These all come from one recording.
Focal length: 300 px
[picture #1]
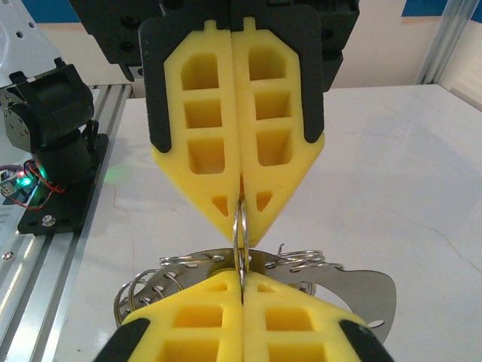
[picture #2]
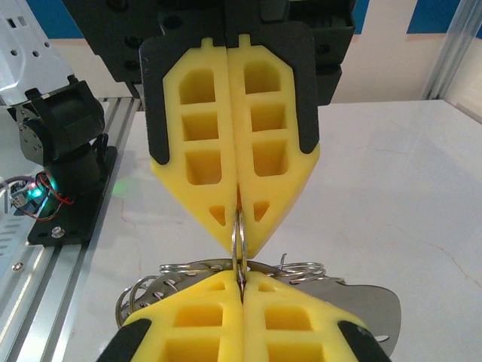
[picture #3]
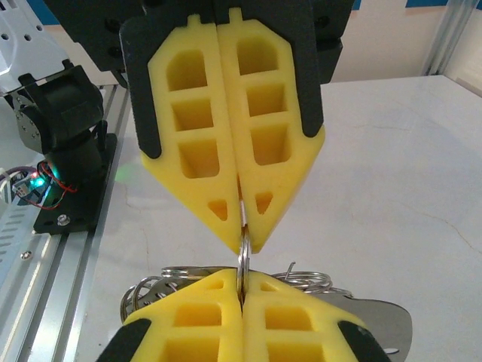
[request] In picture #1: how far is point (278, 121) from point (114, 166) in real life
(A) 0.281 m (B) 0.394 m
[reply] B
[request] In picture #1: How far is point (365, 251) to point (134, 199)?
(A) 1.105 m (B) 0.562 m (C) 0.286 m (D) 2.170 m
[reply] C
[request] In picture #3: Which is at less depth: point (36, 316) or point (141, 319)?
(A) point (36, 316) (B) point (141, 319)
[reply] B
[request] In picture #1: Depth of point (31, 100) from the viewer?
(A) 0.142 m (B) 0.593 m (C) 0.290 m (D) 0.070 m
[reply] C
